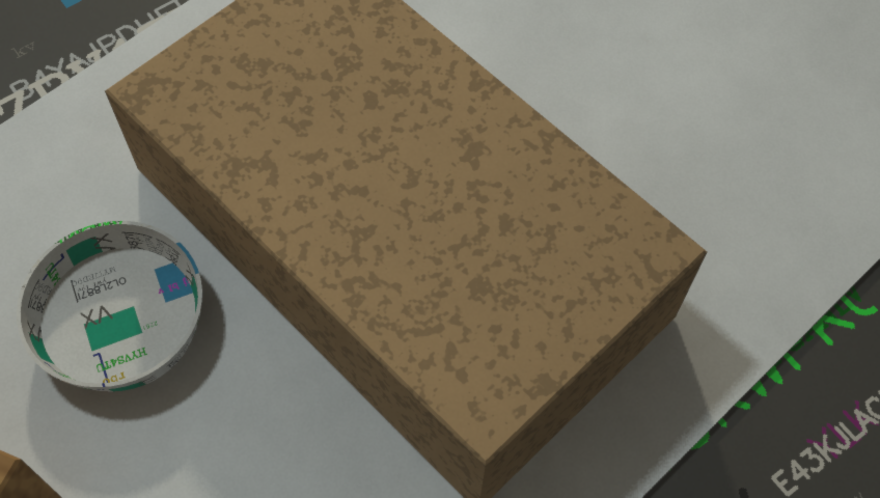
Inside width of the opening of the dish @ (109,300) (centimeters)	4.9 cm
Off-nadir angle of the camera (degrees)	28 degrees
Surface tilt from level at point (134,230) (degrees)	77 degrees
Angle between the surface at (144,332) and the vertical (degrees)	90 degrees
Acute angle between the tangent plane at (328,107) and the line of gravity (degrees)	90 degrees
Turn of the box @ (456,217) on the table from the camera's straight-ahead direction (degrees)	46 degrees
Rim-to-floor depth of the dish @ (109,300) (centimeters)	1.0 cm
